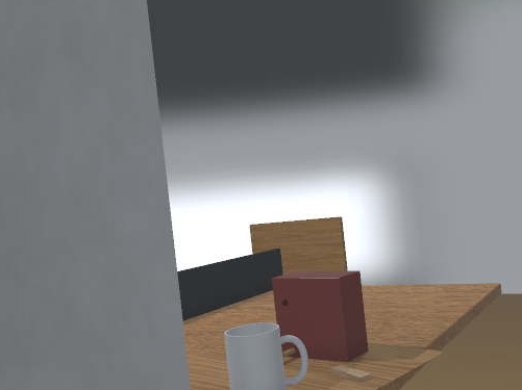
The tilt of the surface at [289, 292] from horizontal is 90 deg.
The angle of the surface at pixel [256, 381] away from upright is 0 deg.
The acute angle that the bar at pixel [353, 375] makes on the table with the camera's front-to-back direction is 30 deg.
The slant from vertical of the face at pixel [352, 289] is 0 deg.
